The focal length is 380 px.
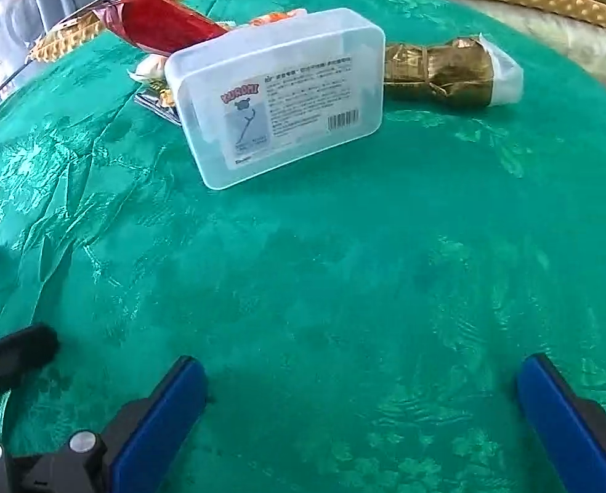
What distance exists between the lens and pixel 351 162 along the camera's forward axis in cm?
16.6

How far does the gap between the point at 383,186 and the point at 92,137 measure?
0.196m

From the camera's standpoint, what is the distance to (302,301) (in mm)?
126

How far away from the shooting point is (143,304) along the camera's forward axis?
0.133m

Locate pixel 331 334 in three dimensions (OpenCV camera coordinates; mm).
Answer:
(9, 28, 118)

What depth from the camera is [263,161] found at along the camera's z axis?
0.536 ft

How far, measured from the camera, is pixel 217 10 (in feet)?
1.167

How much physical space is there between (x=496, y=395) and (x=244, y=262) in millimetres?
98

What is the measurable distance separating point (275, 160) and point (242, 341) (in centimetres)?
8.3

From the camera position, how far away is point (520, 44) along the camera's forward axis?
25.0cm

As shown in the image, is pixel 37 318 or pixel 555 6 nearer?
pixel 37 318

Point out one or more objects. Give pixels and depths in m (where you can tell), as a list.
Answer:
- gold foil wrapper (446, 70): 0.179 m
- clear plastic box (280, 95)
- red wrapper (163, 24): 0.203 m

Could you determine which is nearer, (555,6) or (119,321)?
(119,321)

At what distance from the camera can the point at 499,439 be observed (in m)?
0.088

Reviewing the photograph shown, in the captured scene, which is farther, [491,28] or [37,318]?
[491,28]

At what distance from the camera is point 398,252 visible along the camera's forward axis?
0.437 ft

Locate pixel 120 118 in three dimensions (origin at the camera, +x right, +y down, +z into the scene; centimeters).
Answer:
(-12.8, -8.7, 22.9)

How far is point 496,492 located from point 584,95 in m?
0.257
